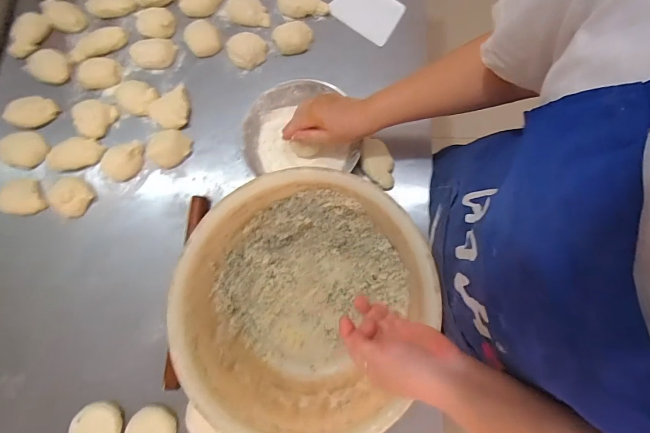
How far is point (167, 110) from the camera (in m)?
0.65
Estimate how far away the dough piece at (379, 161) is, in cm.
63.2
